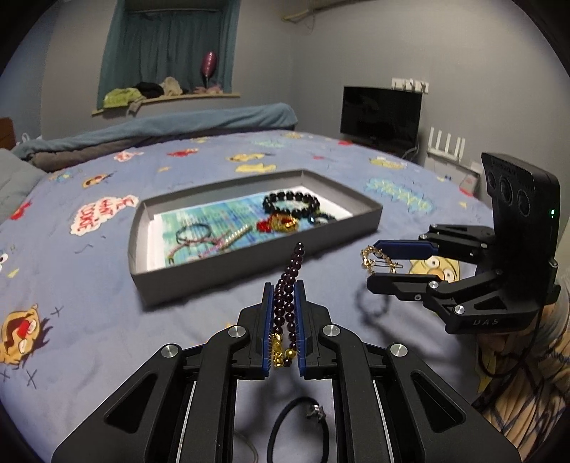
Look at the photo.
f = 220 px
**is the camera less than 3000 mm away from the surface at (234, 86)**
Yes

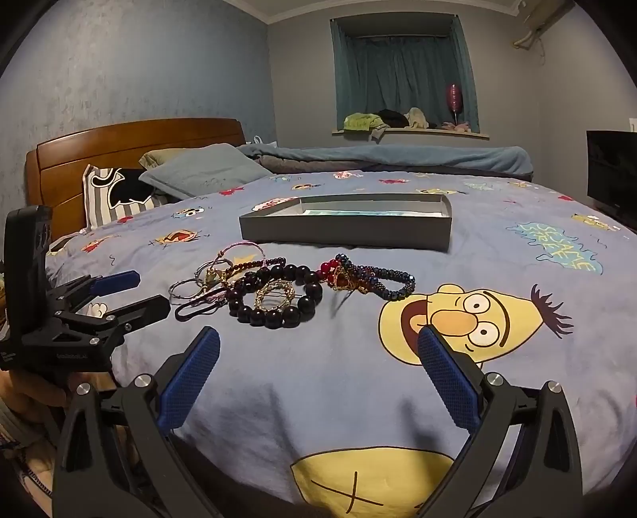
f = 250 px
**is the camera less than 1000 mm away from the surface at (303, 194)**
Yes

